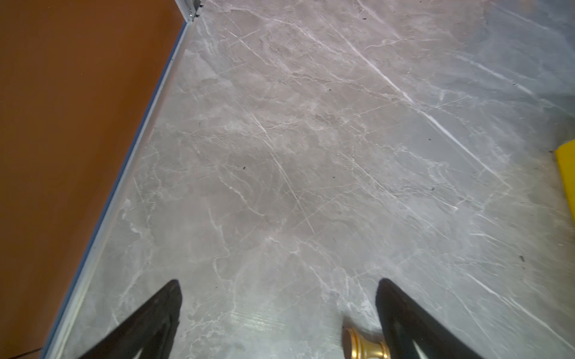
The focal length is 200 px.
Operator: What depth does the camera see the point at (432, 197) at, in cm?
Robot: about 24.6 cm
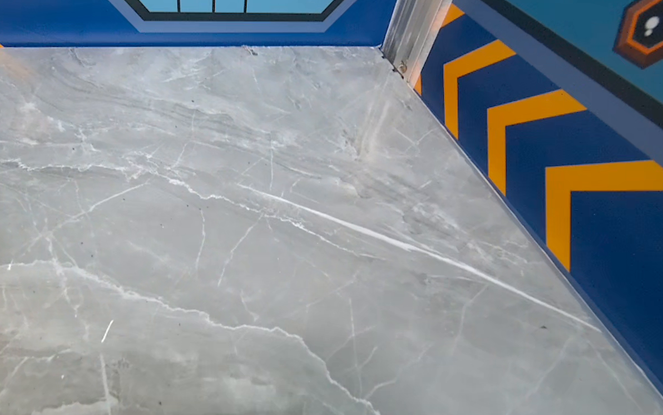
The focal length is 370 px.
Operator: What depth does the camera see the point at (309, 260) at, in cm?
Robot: about 23.3 cm
